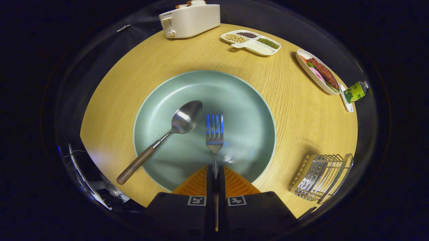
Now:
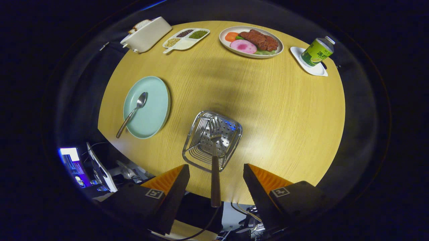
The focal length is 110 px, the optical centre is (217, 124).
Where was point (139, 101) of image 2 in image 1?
[184, 116]
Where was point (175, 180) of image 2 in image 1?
on the gripper
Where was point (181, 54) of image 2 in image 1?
[255, 58]
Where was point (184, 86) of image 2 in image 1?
[279, 108]
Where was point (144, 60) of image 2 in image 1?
[183, 48]
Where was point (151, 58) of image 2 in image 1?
[200, 48]
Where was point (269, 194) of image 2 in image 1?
on the gripper
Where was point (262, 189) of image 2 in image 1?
on the gripper
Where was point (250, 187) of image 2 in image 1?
on the gripper
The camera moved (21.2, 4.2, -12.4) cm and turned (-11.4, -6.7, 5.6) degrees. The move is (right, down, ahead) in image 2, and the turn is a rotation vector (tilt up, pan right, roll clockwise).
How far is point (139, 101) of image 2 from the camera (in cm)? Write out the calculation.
In image 1: (184, 116)
Lens distortion: too large to triangulate
Depth ~ 27.7 cm
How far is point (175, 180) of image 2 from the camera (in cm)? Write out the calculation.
In image 1: it moves with the camera, so can't triangulate
Depth ~ 9.9 cm
